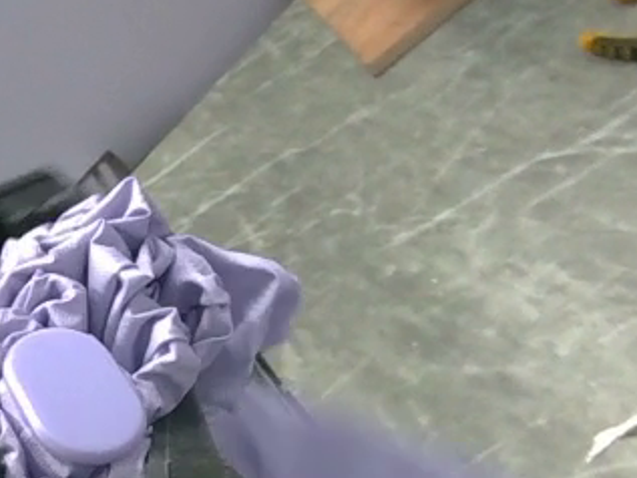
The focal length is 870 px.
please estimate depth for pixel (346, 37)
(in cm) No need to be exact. 74 cm from the camera.
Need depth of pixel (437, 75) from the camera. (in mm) Its depth is about 676 mm.
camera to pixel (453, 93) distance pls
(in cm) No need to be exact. Looks like 66 cm.
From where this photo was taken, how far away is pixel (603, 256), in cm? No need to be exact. About 53 cm.
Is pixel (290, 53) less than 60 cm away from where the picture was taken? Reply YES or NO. NO
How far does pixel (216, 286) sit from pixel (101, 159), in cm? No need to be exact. About 77 cm.
